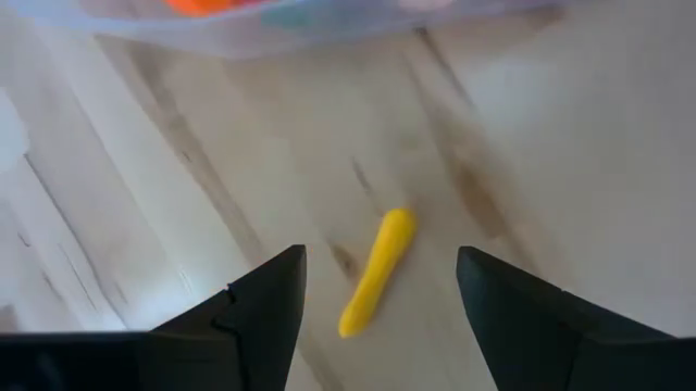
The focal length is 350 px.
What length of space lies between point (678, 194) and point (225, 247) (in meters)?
0.20

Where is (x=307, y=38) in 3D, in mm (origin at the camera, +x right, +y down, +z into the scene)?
(-20, -72, 158)

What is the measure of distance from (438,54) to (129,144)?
168mm

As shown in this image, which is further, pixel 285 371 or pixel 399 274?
pixel 399 274

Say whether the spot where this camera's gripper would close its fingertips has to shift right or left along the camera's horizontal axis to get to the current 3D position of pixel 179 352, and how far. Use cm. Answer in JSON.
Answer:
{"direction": "left", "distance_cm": 3.0}

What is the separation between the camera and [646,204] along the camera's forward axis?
133 mm

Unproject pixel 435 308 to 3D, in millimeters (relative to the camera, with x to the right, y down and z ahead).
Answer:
(39, 50, 161)

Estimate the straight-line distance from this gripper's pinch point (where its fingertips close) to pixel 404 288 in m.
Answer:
0.06

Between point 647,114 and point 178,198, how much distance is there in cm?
21.4

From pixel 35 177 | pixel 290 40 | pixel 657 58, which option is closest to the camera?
pixel 657 58

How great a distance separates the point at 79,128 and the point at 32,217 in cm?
7.2

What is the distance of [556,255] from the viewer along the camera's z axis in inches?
5.67

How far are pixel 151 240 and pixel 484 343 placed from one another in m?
0.18

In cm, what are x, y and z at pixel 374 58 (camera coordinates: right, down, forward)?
(1.0, -6.1, 15.2)

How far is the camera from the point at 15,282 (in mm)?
232

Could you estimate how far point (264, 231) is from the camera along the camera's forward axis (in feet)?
0.58

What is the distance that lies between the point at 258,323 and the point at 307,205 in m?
0.11

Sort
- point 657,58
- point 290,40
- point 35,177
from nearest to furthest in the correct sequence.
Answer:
point 657,58 → point 290,40 → point 35,177

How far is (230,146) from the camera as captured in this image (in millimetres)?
176

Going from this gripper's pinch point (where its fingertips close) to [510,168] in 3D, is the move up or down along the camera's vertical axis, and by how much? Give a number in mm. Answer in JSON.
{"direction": "up", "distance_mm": 31}

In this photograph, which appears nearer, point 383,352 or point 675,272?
point 675,272

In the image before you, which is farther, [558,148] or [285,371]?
[558,148]

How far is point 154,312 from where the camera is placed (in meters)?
0.21

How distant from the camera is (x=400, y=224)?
0.15 m

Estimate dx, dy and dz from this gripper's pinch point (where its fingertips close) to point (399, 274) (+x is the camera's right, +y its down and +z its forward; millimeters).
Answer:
(12, 16, 52)

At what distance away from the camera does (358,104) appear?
0.514ft

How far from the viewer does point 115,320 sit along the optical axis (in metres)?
0.21
